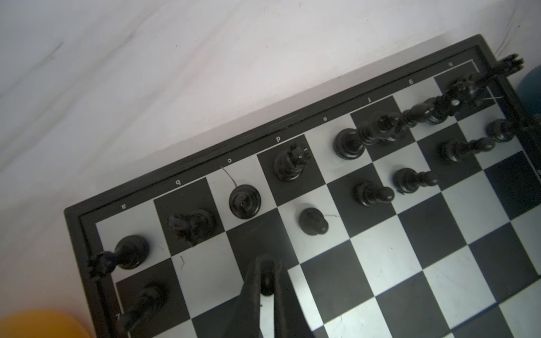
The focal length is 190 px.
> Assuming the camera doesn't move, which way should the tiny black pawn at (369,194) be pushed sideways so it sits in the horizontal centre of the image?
Left.
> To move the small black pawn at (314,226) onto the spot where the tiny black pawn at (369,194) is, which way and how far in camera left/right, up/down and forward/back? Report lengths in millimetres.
Right by 35 mm / up by 17 mm / forward by 4 mm.
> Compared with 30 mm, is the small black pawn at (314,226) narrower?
Yep.
